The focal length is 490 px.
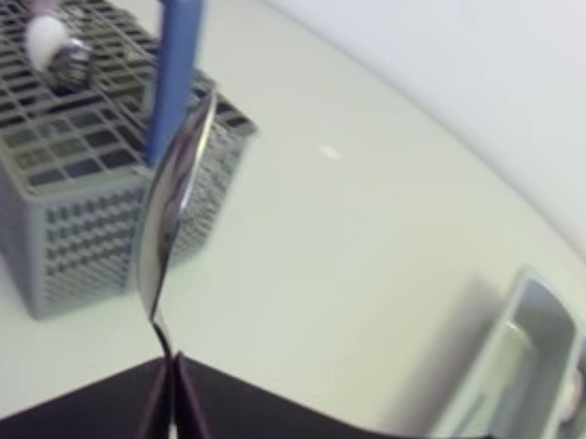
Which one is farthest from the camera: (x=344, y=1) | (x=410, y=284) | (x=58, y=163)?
(x=344, y=1)

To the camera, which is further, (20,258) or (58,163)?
(20,258)

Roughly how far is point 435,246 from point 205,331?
0.902 ft

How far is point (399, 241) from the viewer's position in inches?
18.51

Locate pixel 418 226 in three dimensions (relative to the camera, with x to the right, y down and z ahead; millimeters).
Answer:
(134, 7, 501)

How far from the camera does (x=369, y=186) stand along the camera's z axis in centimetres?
51.6

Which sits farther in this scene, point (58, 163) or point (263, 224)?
point (263, 224)

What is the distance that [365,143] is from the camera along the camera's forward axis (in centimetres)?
57.4

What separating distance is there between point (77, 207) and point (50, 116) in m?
0.056

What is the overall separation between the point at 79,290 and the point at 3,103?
0.124 m

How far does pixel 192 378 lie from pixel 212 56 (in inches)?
22.40

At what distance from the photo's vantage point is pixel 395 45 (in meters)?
0.722

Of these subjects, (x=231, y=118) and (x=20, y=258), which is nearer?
(x=20, y=258)

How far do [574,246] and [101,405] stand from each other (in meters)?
0.756

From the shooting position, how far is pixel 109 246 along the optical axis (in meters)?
0.259

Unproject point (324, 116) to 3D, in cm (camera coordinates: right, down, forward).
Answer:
(4.2, -12.5, 58.4)

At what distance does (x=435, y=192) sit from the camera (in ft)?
1.852

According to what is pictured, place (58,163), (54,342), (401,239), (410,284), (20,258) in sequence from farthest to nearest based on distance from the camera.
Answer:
(401,239) → (410,284) → (54,342) → (20,258) → (58,163)

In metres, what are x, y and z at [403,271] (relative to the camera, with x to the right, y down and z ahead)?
(0.105, 0.047, 0.443)

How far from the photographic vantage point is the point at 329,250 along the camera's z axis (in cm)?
42.2

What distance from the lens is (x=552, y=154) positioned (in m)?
0.636

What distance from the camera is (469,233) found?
53.6cm

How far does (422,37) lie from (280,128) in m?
0.328
